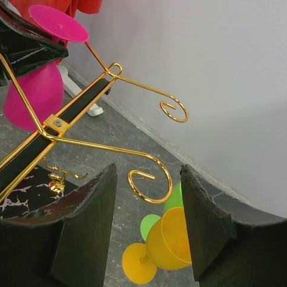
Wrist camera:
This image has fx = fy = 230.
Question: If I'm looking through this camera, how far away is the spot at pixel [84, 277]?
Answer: 8.2 cm

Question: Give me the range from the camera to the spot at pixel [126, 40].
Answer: 60.1 cm

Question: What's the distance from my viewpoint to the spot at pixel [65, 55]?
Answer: 32.7 cm

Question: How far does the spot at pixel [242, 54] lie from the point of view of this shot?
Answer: 49.8 cm

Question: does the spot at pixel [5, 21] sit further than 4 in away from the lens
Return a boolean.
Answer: true

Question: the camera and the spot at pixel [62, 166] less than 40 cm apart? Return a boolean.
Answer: false

